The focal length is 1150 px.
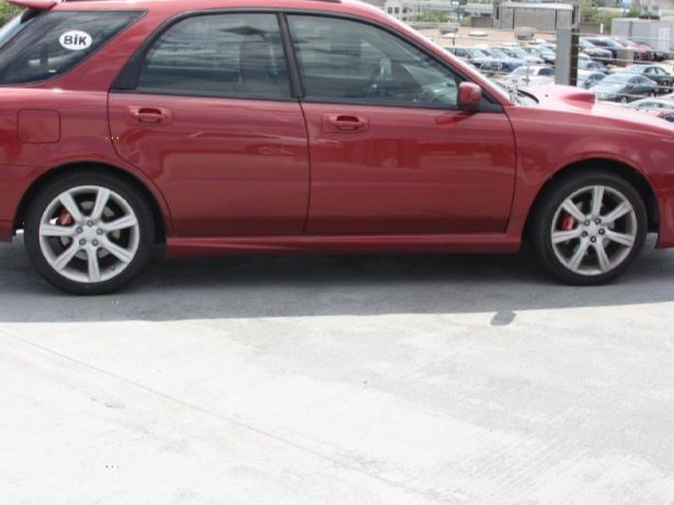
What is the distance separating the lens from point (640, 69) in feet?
194

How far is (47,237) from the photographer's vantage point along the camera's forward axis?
5965 mm

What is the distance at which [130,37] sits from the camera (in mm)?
6023

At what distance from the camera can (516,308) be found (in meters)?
6.00

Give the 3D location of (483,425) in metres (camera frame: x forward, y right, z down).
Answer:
(4.40, 0.56, 0.66)

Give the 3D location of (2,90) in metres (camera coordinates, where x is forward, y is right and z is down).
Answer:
(5.96, -1.73, -0.84)

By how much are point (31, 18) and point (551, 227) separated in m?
3.03

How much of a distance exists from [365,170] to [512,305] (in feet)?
3.44

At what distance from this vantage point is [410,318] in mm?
5799

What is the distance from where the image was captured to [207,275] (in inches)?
258

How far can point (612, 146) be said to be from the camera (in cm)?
632

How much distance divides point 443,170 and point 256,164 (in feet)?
3.27

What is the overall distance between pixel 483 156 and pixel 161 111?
5.67ft

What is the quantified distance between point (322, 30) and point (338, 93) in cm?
35

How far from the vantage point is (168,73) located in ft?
19.9

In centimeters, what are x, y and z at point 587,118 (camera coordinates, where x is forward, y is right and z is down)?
(638, 139, -74)

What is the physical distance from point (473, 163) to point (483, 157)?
0.21 ft

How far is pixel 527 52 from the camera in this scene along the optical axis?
71370 mm
